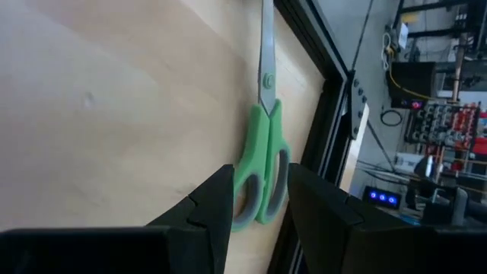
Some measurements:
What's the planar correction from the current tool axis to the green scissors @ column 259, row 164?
right by 0.1 cm, then down by 2.4 cm
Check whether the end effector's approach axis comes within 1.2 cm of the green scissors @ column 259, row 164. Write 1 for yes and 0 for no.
0
